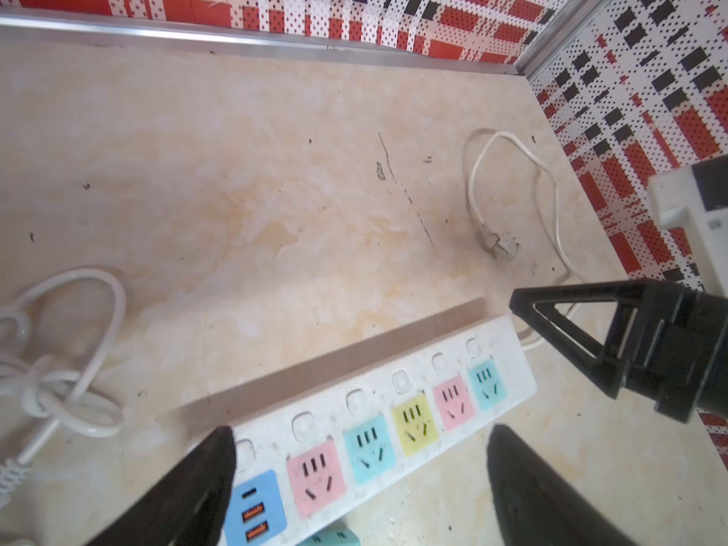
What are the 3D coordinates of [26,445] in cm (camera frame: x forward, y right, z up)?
(16.6, -18.5, -8.8)

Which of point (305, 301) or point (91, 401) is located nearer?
point (91, 401)

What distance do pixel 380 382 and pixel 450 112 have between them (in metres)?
0.371

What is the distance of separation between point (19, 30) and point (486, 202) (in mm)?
485

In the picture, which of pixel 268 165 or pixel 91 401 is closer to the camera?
pixel 91 401

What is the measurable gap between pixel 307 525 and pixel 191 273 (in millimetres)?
186

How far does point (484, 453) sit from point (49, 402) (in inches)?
12.93

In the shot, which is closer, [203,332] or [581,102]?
[203,332]

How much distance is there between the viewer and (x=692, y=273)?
1.589 ft

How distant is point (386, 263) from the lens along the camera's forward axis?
0.318 meters

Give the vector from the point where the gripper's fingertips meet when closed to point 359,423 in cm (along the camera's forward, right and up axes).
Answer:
(13.0, -0.2, -5.4)

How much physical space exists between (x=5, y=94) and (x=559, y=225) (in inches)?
24.02

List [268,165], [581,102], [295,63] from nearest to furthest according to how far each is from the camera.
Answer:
1. [268,165]
2. [295,63]
3. [581,102]

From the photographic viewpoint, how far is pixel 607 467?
354mm

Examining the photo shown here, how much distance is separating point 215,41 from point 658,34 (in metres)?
0.612

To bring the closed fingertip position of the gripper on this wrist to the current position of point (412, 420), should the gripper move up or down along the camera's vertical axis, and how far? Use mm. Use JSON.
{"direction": "down", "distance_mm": 59}

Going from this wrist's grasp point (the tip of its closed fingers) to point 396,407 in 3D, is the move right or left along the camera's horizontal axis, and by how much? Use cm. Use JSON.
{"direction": "right", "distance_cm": 2.6}

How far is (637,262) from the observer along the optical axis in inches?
21.17

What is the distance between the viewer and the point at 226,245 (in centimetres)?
25.9

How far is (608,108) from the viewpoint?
0.521 meters

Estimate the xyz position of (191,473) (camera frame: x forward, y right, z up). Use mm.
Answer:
(74, -42, -46)

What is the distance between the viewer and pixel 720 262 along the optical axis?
179 millimetres

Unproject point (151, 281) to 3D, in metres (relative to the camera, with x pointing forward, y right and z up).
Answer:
(0.228, -0.160, -0.006)

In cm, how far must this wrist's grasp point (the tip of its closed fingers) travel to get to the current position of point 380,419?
14.8

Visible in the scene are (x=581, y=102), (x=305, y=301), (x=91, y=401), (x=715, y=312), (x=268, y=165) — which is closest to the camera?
(x=715, y=312)

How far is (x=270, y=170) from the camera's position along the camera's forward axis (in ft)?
0.972

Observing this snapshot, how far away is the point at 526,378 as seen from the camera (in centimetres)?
30.5
